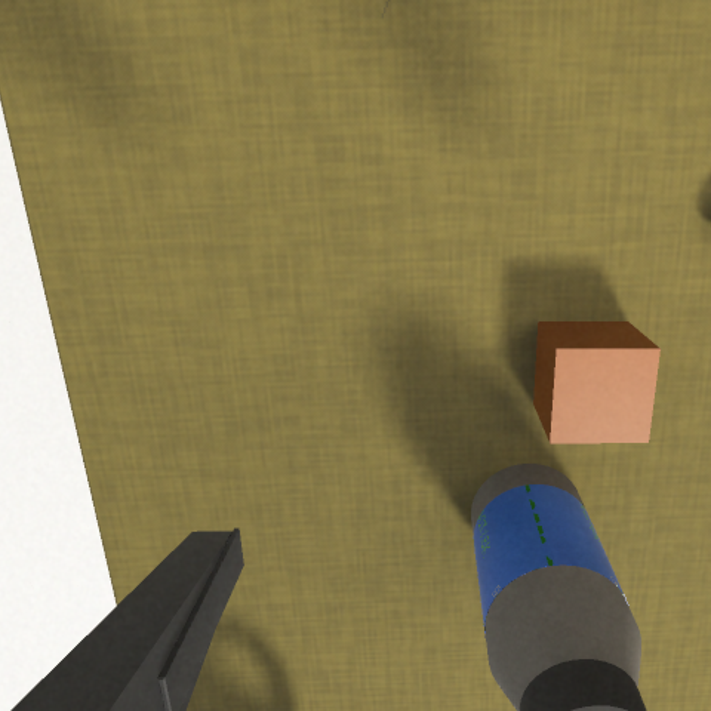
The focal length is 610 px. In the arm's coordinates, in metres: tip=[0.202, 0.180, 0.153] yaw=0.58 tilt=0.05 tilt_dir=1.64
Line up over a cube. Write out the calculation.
Cube: at (594, 381)
Where the gripper would land: (461, 353)
Offset right in the picture ≈ 0.038 m
Offset up in the picture ≈ 0.001 m
Picture right, in the arm's axes = (cos(yaw), sin(yaw)) = (cos(0.58), sin(0.58)) = (0.836, 0.548)
Picture up, in the arm's axes = (-sin(yaw), cos(yaw)) = (-0.548, 0.836)
Move = offset right × picture right + offset up × picture up = 0.038 × (0.836, 0.548) + 0.001 × (-0.548, 0.836) = (0.031, 0.022) m
New position = tip + move = (0.202, 0.180) + (0.031, 0.022) = (0.233, 0.202) m
Distance to move = √(0.031² + 0.022²) = 0.038 m
Lined up already (within 0.02 m)? 0.038 ≥ 0.02, so no
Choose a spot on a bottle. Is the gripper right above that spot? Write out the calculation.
Bottle: at (551, 597)
Where the gripper would land: (461, 353)
Offset right in the picture ≈ 0.020 m
Offset up in the picture ≈ -0.044 m
Picture right, in the arm's axes = (cos(yaw), sin(yaw)) = (cos(0.58), sin(0.58)) = (0.836, 0.548)
Picture up, in the arm's axes = (-sin(yaw), cos(yaw)) = (-0.548, 0.836)
Move = offset right × picture right + offset up × picture up = 0.020 × (0.836, 0.548) + (-0.044) × (-0.548, 0.836) = (0.041, -0.026) m
New position = tip + move = (0.202, 0.180) + (0.041, -0.026) = (0.243, 0.154) m
Distance to move = √(0.041² + (-0.026)²) = 0.049 m
Lined up (within 0.02 m)? 0.049 ≥ 0.02, so no
